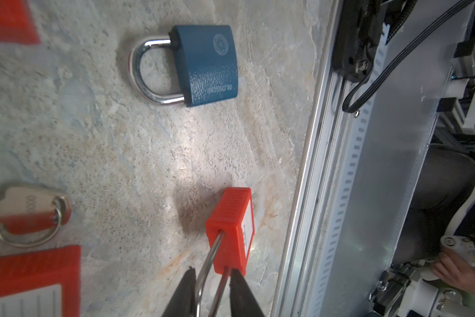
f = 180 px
[request] Which way should a wrist camera swing, left or right, to re-center its view from the key at (23, 208) to the blue padlock?
[reply] right
[request] Turn this picture upside down. Is the blue padlock then on the right or left of the key at (23, 208)?
[reply] left
[request] With y measured downward from the top of the image, whose center has the lower y number, the blue padlock or the key at (23, 208)?
[reply] the blue padlock
[request] If y counts upward from the bottom of the image, does max(y of the blue padlock, y of the key at (23, 208)) equal the y of the blue padlock?
[reply] yes
